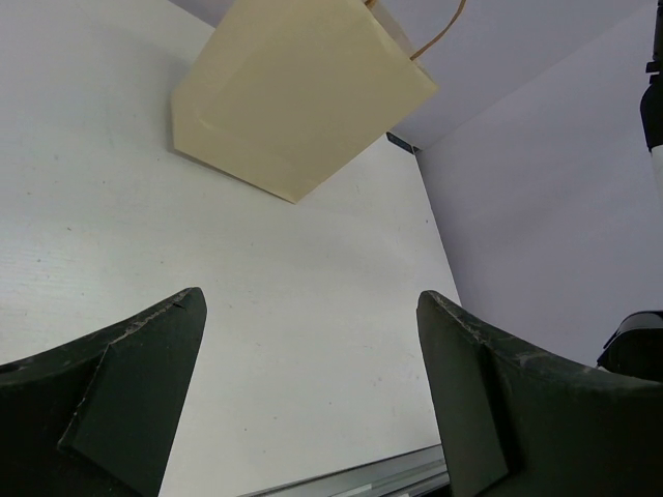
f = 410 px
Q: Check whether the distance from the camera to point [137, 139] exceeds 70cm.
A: No
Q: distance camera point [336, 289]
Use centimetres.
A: ~62.9cm
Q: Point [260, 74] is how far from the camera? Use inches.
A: ~16.9in
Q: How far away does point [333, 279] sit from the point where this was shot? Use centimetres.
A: ~63.3cm
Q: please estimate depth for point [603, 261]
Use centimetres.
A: ~75.4cm
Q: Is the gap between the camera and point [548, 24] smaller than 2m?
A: Yes
